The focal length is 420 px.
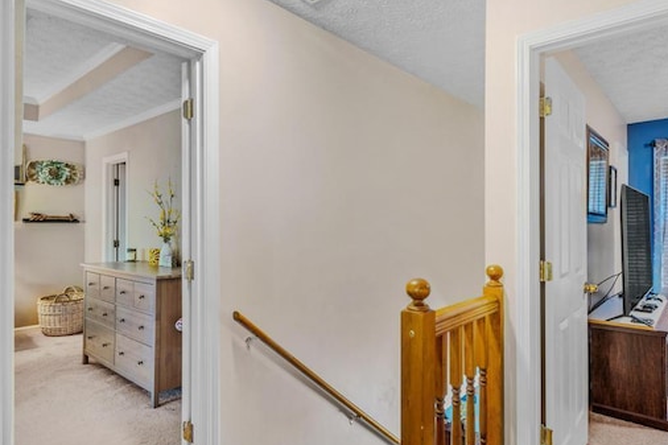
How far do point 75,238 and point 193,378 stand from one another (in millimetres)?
4907

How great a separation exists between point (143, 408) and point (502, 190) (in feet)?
10.0

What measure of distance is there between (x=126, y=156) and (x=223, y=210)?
12.1 feet

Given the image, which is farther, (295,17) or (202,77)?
(295,17)

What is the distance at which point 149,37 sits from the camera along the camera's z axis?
1794mm

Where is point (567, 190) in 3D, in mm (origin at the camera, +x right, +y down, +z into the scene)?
(1184, -161, 2028)

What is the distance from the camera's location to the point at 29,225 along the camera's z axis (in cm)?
554

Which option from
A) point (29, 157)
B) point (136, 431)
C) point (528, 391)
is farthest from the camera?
point (29, 157)

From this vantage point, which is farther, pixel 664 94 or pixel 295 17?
pixel 664 94

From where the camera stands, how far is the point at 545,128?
179cm

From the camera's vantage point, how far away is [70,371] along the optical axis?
4.08 meters

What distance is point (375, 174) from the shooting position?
3.02 m

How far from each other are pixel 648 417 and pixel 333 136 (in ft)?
8.90

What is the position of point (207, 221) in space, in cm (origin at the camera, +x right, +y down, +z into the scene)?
(-57, -1, 198)

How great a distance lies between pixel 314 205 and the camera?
254cm

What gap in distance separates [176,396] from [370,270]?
76.7 inches

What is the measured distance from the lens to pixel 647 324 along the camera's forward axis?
2.54 meters

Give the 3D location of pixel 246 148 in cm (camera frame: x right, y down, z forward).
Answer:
(-43, -37, 214)

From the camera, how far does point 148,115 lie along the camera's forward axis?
15.1 ft

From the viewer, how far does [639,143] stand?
179 inches

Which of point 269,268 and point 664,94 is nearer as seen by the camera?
point 269,268

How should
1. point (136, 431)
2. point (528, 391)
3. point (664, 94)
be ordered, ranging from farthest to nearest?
point (664, 94)
point (136, 431)
point (528, 391)

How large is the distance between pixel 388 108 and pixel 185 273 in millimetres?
1906
